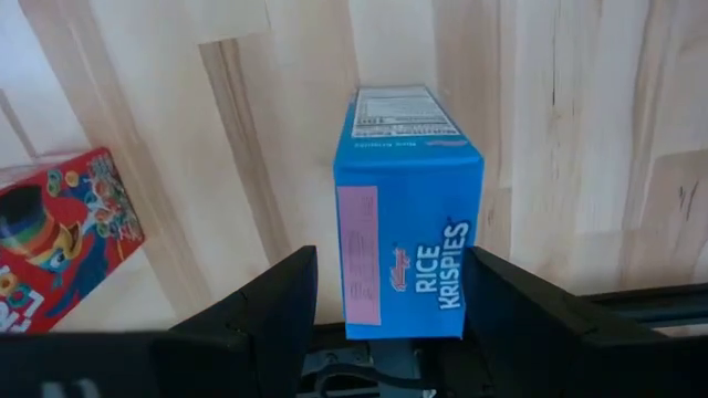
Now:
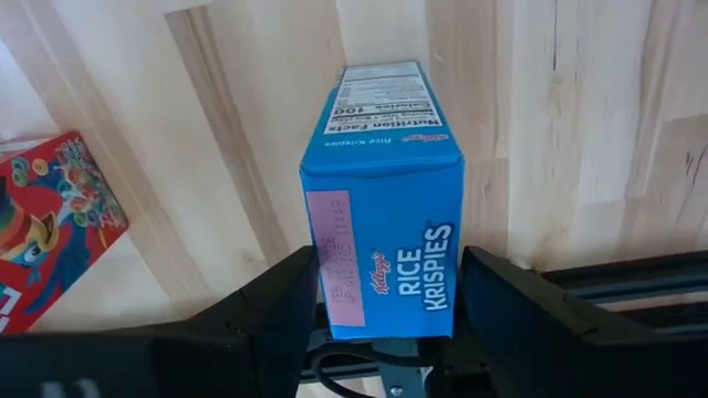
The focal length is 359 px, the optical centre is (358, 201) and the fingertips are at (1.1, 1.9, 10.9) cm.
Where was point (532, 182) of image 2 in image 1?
[533, 211]
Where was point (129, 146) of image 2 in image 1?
[154, 163]
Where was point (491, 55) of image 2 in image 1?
[495, 90]
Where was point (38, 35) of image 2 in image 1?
[83, 62]
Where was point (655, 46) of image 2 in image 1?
[646, 86]
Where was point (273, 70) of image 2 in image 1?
[293, 94]
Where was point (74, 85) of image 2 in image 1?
[108, 105]
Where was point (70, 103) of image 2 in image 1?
[102, 121]
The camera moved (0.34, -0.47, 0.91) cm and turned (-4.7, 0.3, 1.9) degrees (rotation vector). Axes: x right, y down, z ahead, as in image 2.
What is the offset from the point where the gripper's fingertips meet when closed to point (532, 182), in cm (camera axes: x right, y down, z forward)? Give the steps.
In image 1: (533, 211)
Lens distortion: small
With the camera's turn undone = (533, 211) rotated by (4.7, -0.3, -1.9) degrees = (531, 176)
Shift in y = 176 - 182 = -6 px, too small to triangulate
Depth ~ 19.6 cm
Right of the camera = (x - centre x) * depth / focal length = (532 - 358) * 19.6 / 359 = 9.5 cm
Down from the camera = (y - centre y) * depth / focal length = (182 - 201) * 19.6 / 359 = -1.0 cm
From the fingertips = (right, down, depth) - fingertips = (9.5, -1.0, 19.6) - (1.1, 1.9, 10.9) = (8.4, -2.9, 8.7) cm
Would closing now pinch that exact spot? no
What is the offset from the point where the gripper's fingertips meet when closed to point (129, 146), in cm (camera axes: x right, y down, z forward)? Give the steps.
In image 1: (154, 163)
Lens distortion: small
With the camera's turn undone = (154, 163) rotated by (4.7, -0.3, -1.9) degrees = (147, 140)
Shift in x = 147 - 129 = 18 px
Pixels from centre = 147 - 358 = -211 px
Depth = (focal length * move right - pixels from centre * move ahead) / shift = (359 * 0.34 - (-211) * 0.91) / 18 = (122.06 - (-192.01)) / 18 = 314.07 / 18 = 17.4 cm
Right of the camera = (x - centre x) * depth / focal length = (129 - 358) * 17.4 / 359 = -11.1 cm
Down from the camera = (y - centre y) * depth / focal length = (146 - 201) * 17.4 / 359 = -2.7 cm
From the fingertips = (right, down, depth) - fingertips = (-11.1, -2.7, 17.4) - (1.1, 1.9, 10.9) = (-12.2, -4.6, 6.5) cm
Would closing now pinch that exact spot? no
